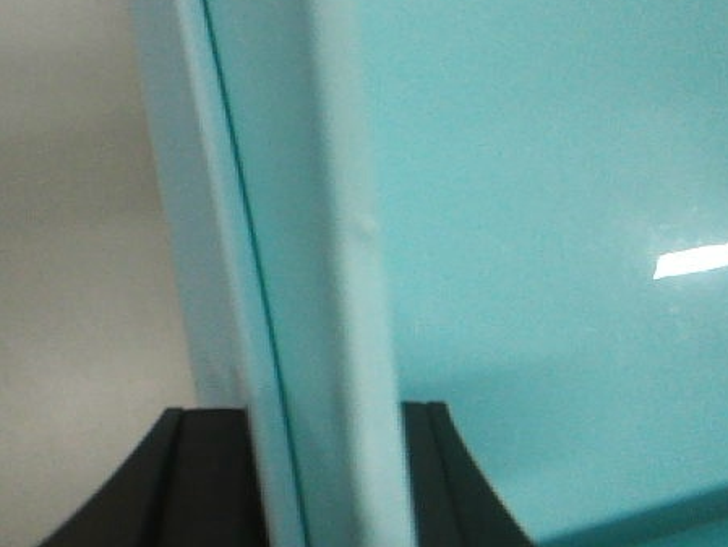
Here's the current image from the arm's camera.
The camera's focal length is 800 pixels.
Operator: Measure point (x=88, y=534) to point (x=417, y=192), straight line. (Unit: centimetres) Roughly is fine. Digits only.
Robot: 11
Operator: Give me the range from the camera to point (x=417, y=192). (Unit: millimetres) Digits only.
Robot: 174
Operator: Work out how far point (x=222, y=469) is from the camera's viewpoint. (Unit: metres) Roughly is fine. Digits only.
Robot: 0.09
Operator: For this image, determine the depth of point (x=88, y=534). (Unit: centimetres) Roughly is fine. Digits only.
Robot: 8
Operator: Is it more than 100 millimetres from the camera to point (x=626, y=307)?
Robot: Yes.
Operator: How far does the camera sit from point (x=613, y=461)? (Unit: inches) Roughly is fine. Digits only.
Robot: 7
